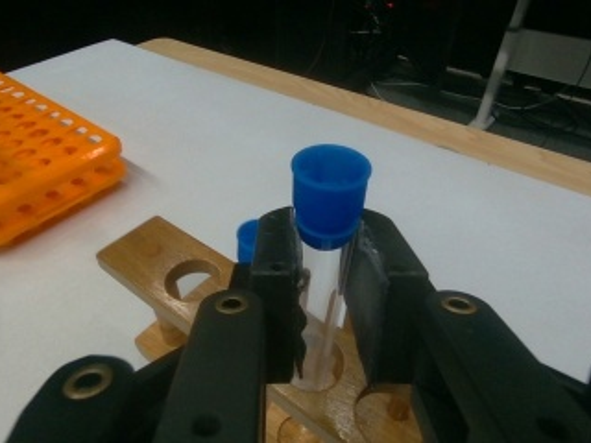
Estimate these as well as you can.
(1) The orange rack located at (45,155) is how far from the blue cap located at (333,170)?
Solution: 12.1 in
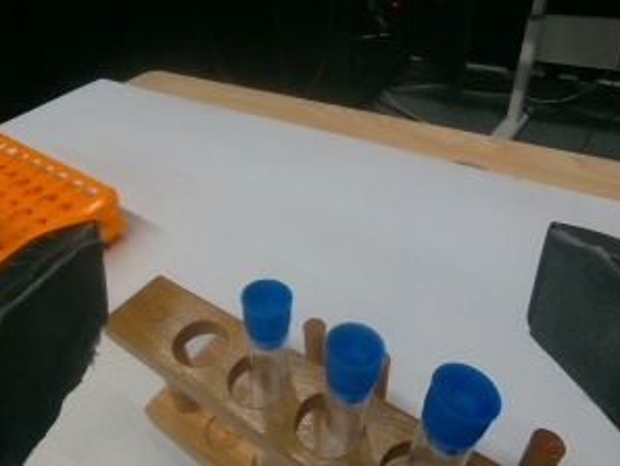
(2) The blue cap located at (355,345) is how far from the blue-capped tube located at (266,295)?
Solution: 1.3 in
